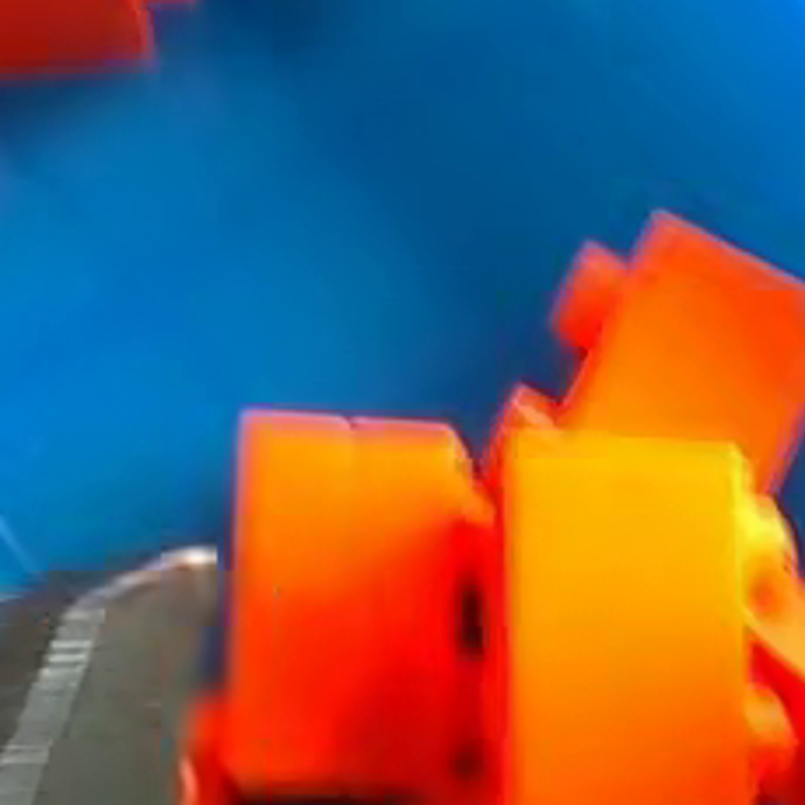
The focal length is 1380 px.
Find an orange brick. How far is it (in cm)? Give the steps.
Pixel: (362, 509)
Endpoints: (347, 793), (363, 422)
Apparent span = sqrt((363 - 347)^2 + (793 - 422)^2) = 371 px
Actual span ≈ 3.3 cm
Distance = focal length * actual span / apparent span = 1380 * 3.3 / 371 = 12.3 cm
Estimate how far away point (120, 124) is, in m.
0.147
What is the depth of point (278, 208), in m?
0.148
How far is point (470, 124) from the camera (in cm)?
15.1
